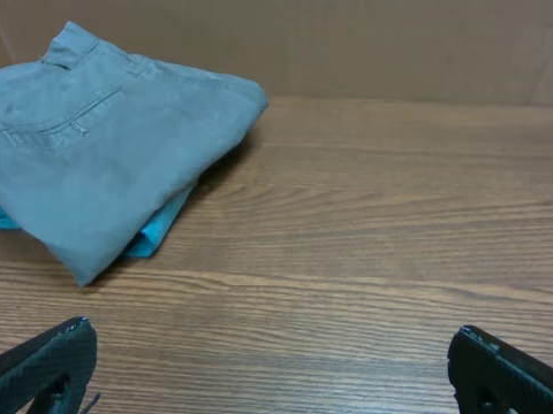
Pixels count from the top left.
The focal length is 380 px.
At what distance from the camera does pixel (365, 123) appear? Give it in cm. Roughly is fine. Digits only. 52
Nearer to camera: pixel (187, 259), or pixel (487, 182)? pixel (187, 259)
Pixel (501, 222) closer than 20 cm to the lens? No
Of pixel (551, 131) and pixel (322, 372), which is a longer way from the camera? pixel (551, 131)
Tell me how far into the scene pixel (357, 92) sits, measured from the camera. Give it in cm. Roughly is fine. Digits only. 58
